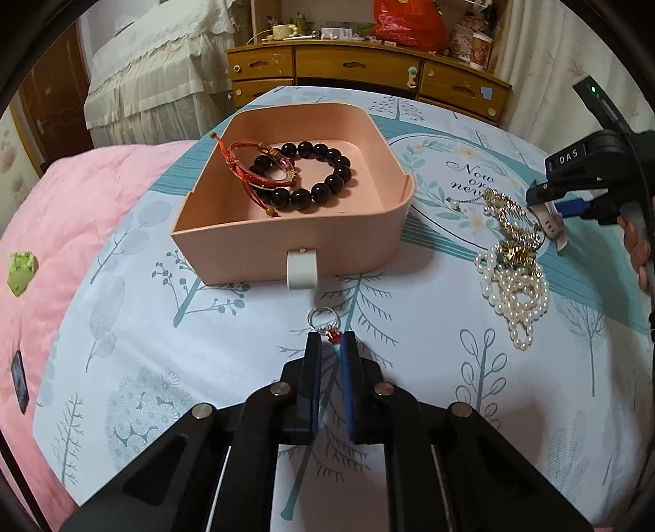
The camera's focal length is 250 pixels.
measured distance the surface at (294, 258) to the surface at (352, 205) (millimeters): 84
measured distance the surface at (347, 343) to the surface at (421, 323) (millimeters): 54
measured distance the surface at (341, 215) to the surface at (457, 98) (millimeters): 968
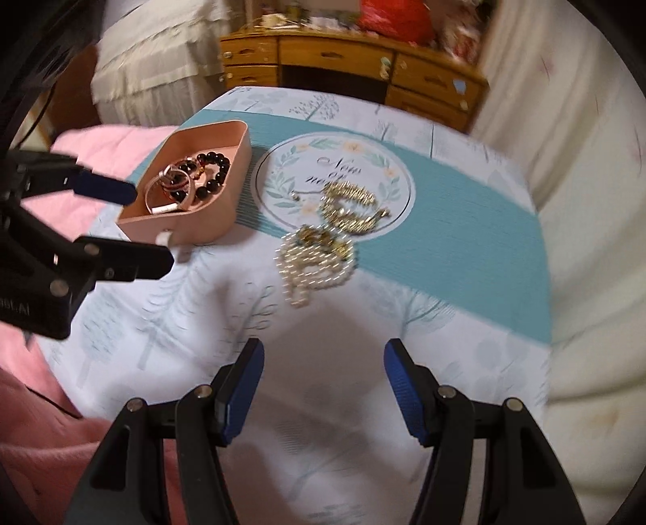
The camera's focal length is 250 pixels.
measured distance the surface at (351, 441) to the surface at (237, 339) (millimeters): 128
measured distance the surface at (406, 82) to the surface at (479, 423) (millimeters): 1040
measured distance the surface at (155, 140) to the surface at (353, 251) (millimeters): 731
